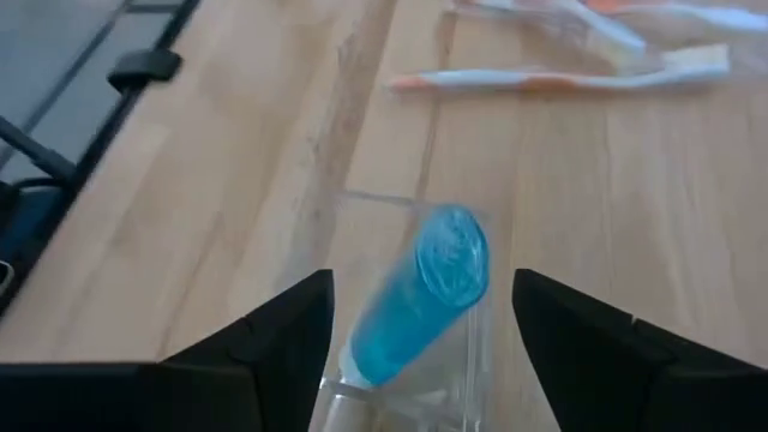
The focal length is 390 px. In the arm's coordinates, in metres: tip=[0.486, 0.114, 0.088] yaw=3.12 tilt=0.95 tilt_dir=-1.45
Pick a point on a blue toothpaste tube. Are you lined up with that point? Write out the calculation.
Blue toothpaste tube: at (435, 294)
Spot straight below the gripper: (422, 283)
Gap right in the image: about 0.003 m
Gap up in the image: about -0.004 m
Image right, in the arm's axes = (cos(yaw), sin(yaw)) = (cos(3.12), sin(3.12)) = (-1.000, 0.022)
Image up, in the arm's axes = (-sin(yaw), cos(yaw)) = (-0.022, -1.000)
Move = gap right * image right + gap up * image up = 0.003 * (-1.000, 0.022) + (-0.004) * (-0.022, -1.000) = (-0.003, 0.004) m
Goal = tip + move = (0.486, 0.114) + (-0.003, 0.004) = (0.483, 0.118) m
Length of the move = sqrt((-0.003)^2 + 0.004^2) = 0.005 m
Lined up (within 0.02 m)? 0.005 < 0.02, so yes
